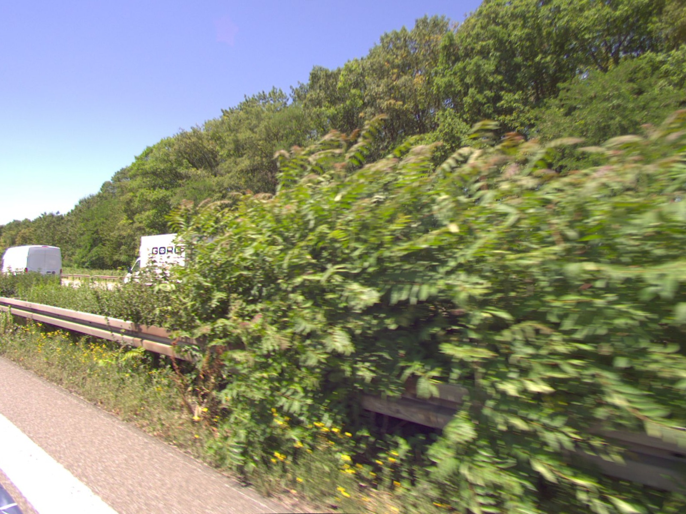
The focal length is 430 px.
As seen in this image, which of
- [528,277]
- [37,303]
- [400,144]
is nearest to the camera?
[528,277]

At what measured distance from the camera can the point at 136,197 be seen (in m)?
51.5

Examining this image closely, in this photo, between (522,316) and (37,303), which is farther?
(37,303)

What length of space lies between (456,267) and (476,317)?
0.30m

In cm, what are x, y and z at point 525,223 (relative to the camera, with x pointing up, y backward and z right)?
(18, -240, 98)

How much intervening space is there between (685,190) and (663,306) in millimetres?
563

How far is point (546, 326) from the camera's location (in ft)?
7.90

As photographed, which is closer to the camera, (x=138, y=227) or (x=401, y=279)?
(x=401, y=279)

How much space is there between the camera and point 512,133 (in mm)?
2472

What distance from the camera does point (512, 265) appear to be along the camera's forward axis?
7.57ft

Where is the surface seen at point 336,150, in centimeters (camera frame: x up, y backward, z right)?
(83, -341, -6)

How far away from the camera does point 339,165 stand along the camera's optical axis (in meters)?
3.54

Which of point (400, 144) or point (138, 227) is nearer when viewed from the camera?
point (400, 144)

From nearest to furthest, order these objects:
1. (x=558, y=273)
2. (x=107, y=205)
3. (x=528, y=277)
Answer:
(x=528, y=277) < (x=558, y=273) < (x=107, y=205)

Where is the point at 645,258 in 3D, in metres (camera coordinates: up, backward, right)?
(-0.01, -1.86, 1.25)

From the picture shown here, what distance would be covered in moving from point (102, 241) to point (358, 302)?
238ft

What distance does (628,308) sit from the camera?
1903mm

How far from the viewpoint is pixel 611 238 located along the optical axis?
211 centimetres

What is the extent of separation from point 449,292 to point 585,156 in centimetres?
2658

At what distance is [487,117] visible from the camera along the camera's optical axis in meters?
2.48

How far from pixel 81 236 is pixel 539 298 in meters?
82.9

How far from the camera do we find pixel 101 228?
200 ft

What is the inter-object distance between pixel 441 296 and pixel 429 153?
4.28ft
